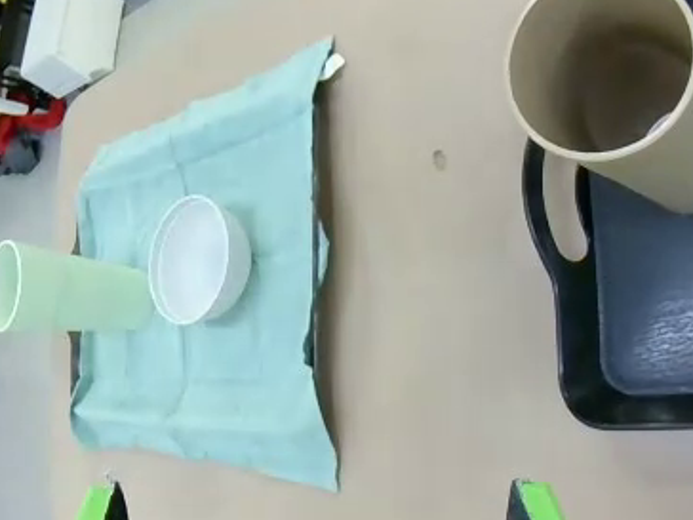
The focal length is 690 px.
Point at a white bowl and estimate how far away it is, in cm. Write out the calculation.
Location: (198, 269)
Endpoints: (199, 197), (199, 320)
Apparent size = 320 - 197 = 123 px
Actual size: about 9.7 cm
Distance from the camera = focal length * actual size / apparent size = 690 * 9.7 / 123 = 54.4 cm
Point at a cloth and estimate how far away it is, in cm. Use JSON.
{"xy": [219, 389], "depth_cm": 51.6}
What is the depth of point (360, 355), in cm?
46.6
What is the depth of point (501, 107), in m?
0.43
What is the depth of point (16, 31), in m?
2.34
